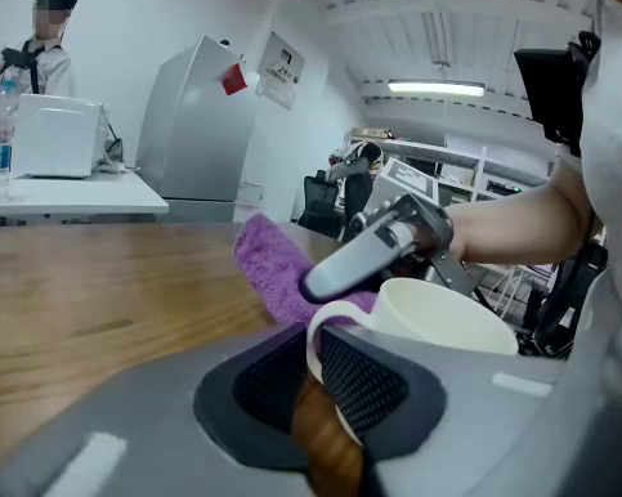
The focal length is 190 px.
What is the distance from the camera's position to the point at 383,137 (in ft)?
8.500

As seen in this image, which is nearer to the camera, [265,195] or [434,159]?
[265,195]

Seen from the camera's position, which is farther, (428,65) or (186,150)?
(428,65)

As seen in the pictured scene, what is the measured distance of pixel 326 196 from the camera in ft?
8.115

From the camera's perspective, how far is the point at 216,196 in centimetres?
112.7

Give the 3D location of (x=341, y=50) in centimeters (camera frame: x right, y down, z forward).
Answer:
(45.9, -286.9, 198.7)

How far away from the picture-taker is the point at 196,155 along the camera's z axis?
0.887 meters

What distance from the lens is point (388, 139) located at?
8.352 feet

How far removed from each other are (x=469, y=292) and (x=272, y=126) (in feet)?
6.493

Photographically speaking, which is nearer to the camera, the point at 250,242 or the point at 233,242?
the point at 250,242

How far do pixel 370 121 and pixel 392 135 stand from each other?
3.664ft

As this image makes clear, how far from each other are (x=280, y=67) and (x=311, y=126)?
779 mm

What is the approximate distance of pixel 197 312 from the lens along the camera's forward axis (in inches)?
6.90

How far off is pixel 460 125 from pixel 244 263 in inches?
162.09

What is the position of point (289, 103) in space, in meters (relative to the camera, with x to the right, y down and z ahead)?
(-0.225, -1.460, 1.644)

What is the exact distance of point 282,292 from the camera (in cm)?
13.5

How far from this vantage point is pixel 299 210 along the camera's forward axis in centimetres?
246.3
